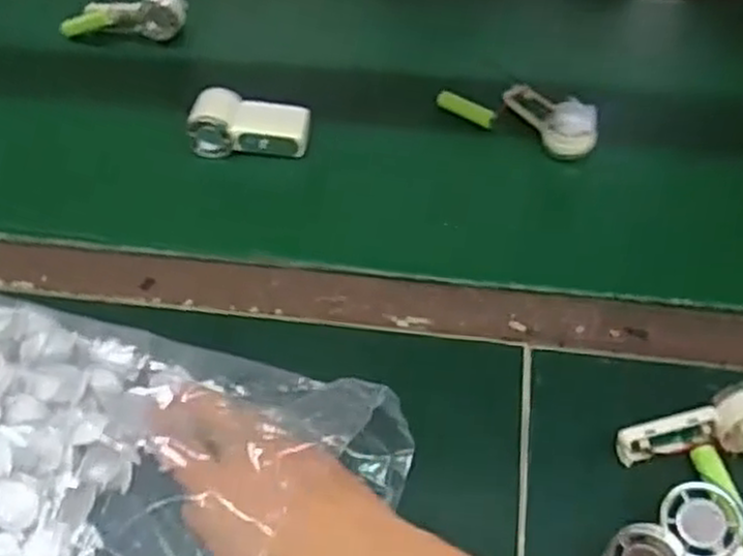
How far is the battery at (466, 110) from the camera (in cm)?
66.6
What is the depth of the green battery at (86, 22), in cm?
75.0
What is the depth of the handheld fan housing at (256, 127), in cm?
63.9
